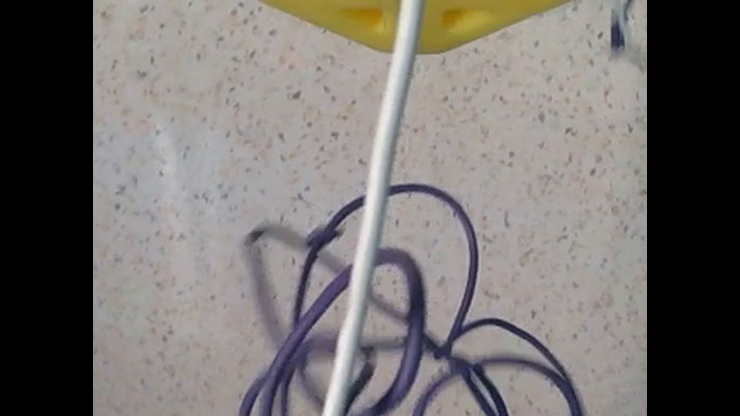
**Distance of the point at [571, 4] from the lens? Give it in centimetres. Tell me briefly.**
The point at [571, 4] sits 24.7 cm from the camera.

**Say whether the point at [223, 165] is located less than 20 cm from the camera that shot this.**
Nope.

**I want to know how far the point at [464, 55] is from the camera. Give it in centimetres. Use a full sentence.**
In camera coordinates, the point at [464, 55] has a depth of 26.4 cm.

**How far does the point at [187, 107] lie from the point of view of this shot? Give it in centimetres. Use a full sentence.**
The point at [187, 107] lies at roughly 29.5 cm from the camera.

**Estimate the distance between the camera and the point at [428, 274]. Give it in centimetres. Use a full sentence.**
The camera is separated from the point at [428, 274] by 32.0 cm.

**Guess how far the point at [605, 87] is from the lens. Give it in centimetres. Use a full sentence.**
From where the picture was taken, the point at [605, 87] is about 26.0 cm away.

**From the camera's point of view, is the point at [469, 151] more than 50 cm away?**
Nope.

